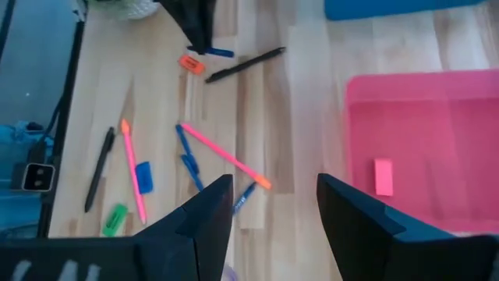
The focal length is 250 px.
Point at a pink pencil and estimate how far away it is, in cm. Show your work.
Pixel: (260, 179)
Edges: (183, 123), (270, 187)
Size in pixels = √((270 - 183)² + (187 - 123)²) = 108 px
Actual size ≈ 17.7 cm
Distance from the camera = focal length · actual size / size in pixels = 250 · 17.7 / 108 = 41.0 cm
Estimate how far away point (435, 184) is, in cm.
34.0
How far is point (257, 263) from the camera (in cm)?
35.3
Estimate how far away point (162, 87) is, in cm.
44.3
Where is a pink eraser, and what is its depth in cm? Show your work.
Pixel: (383, 172)
Edges: (383, 158), (384, 195)
Size in pixels = √((384 - 383)² + (195 - 158)²) = 37 px
Actual size ≈ 5.0 cm
Distance from the camera = focal length · actual size / size in pixels = 250 · 5.0 / 37 = 33.8 cm
